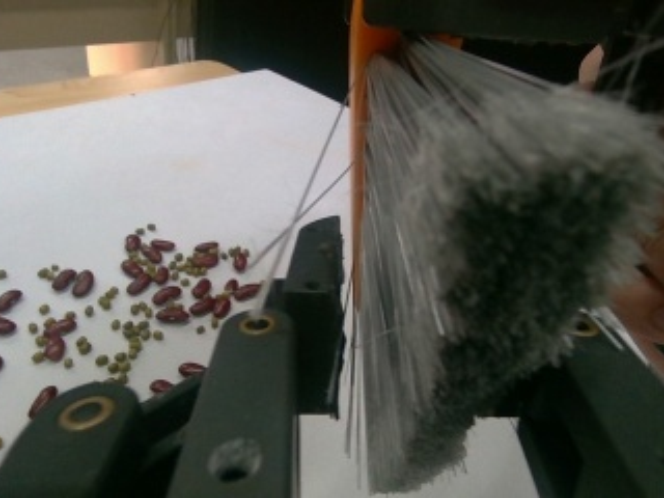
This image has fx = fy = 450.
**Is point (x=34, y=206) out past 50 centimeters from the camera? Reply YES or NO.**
NO

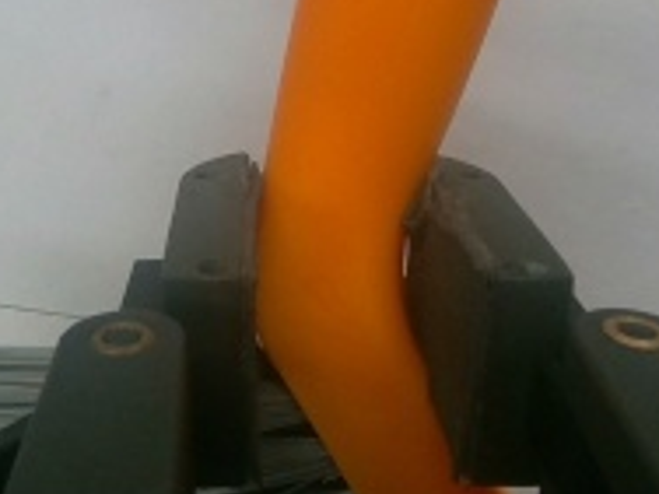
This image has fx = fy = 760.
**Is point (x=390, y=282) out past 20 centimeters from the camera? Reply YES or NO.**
NO

